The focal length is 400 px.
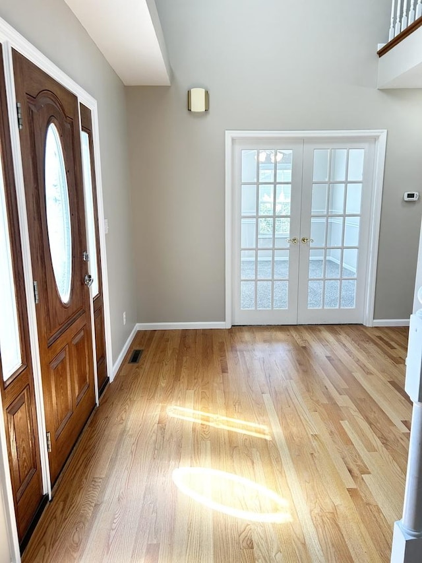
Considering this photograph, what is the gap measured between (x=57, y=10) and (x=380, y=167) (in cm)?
341

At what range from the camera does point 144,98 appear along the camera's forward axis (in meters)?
4.15

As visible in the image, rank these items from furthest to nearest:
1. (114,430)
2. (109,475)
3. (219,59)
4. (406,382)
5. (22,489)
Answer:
1. (219,59)
2. (114,430)
3. (109,475)
4. (22,489)
5. (406,382)

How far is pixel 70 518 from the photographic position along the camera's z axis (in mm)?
1917

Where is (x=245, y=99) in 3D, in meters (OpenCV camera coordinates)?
(0.36, -1.88, 4.16)

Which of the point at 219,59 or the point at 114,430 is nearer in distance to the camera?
the point at 114,430

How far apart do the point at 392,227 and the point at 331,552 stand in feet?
11.8

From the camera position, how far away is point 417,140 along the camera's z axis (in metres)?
4.28

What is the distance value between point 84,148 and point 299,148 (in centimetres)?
245

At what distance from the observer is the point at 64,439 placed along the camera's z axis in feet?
7.50

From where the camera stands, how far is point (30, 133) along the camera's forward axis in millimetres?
1860

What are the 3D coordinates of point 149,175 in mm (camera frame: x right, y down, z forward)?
(-659, -1135, 4297)

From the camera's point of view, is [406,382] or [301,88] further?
[301,88]

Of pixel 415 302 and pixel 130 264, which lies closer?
pixel 415 302

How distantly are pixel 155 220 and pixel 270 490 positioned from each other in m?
3.03

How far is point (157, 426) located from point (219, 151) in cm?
286

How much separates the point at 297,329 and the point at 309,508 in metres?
2.74

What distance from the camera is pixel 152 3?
266 centimetres

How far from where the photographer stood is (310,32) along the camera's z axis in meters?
4.06

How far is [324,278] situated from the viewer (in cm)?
463

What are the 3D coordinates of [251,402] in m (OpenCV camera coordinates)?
(0.30, 0.91, 3.01)

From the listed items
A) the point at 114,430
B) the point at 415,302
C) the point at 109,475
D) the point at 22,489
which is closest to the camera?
the point at 22,489

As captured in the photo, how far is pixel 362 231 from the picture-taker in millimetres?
4562
